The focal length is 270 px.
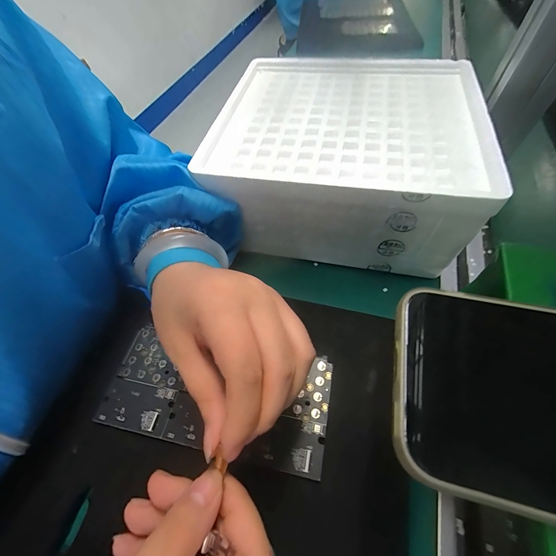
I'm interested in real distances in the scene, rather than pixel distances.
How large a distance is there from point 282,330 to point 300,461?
103 millimetres

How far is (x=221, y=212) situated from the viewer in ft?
0.726

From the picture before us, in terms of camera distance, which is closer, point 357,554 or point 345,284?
point 357,554

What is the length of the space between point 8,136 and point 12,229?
0.162 feet

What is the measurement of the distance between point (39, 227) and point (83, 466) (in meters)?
0.166

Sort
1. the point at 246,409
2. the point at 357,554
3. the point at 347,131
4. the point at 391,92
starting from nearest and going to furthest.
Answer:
the point at 246,409 < the point at 357,554 < the point at 347,131 < the point at 391,92

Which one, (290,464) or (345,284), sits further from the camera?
(345,284)

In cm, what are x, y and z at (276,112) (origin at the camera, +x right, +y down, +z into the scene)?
(-0.1, -15.7, 26.2)

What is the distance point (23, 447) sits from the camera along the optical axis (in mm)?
169

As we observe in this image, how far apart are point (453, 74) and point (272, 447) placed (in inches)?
14.21

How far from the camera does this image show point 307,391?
0.662 ft

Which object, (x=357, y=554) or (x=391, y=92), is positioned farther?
(x=391, y=92)

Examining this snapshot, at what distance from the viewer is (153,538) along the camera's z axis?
107 millimetres

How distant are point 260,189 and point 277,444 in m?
0.182

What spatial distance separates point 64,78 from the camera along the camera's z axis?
177 millimetres

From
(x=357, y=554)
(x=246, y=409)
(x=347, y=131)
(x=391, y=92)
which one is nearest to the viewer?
(x=246, y=409)

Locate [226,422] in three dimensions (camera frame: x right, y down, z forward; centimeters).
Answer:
(-2.3, 6.4, 12.2)

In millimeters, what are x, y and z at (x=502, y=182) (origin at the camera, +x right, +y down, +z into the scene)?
(156, -66, 190)

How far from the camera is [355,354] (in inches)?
8.59

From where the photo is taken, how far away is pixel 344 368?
0.702 ft

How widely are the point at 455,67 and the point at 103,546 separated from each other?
47.2 cm

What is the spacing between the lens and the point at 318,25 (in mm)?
667

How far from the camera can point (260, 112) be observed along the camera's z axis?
0.262 metres
